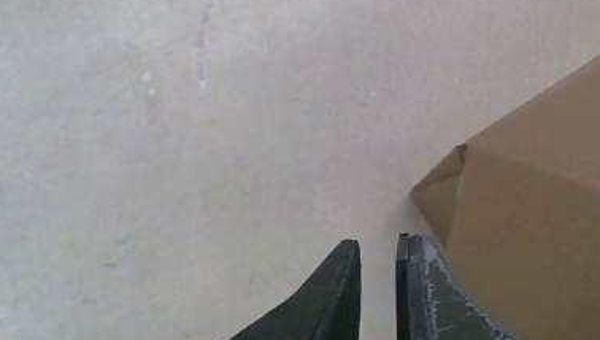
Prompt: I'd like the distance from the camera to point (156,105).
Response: 225 millimeters

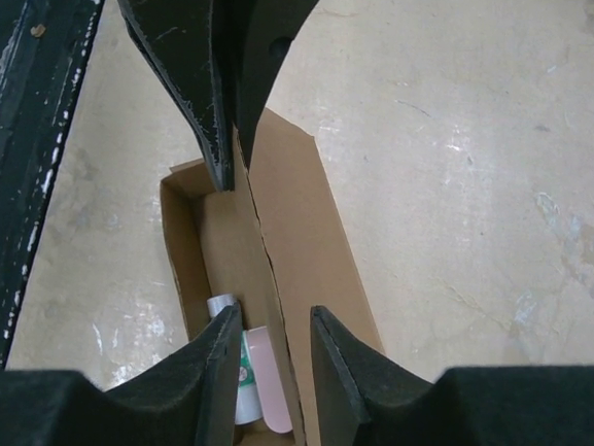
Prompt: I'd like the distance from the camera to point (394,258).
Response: 322 millimeters

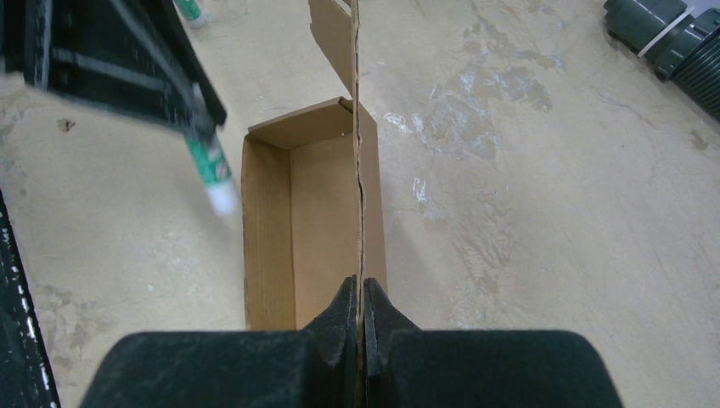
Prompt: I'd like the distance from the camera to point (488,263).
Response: 334 millimeters

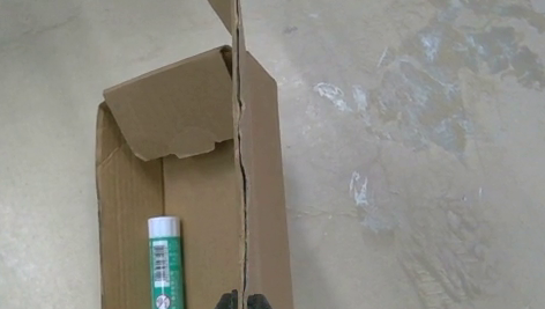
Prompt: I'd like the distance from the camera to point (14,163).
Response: 358 millimeters

